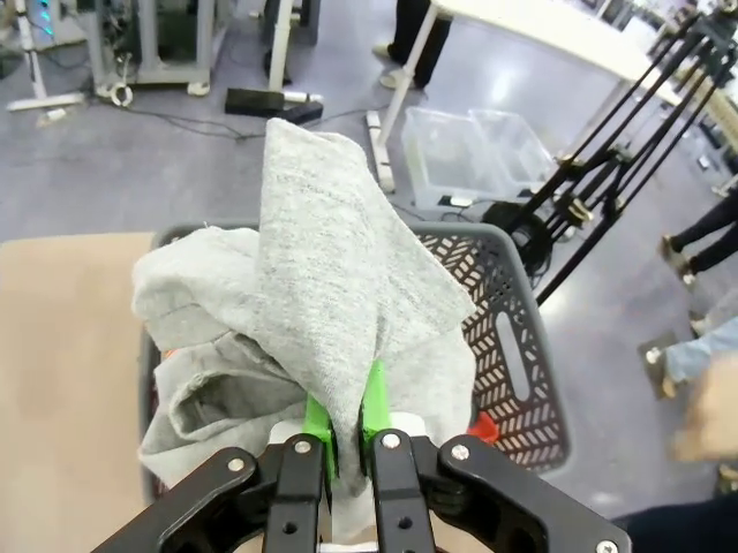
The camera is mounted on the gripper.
Question: Looking at this photo, what's the depth of the grey basket at pixel [512, 345]?
Answer: Approximately 14.0 inches

Question: Is the distance from the camera to pixel [134, 73] greater than the distance to pixel [437, 408]?
Answer: Yes

Question: Looking at this photo, would you say pixel [128, 278] is nearer to the camera than pixel [254, 43]?
Answer: Yes

Question: Tell me the distance between pixel [70, 355] and the grey basket at pixel [512, 345].
Answer: Approximately 16.7 inches

Question: the depth at pixel [188, 17]?
Answer: Approximately 69.6 inches

Question: Estimate the camera's range to pixel [70, 355].
Answer: Approximately 13.4 inches

Question: Please report the distance between the lens and pixel [587, 108].
Answer: Approximately 113.9 inches

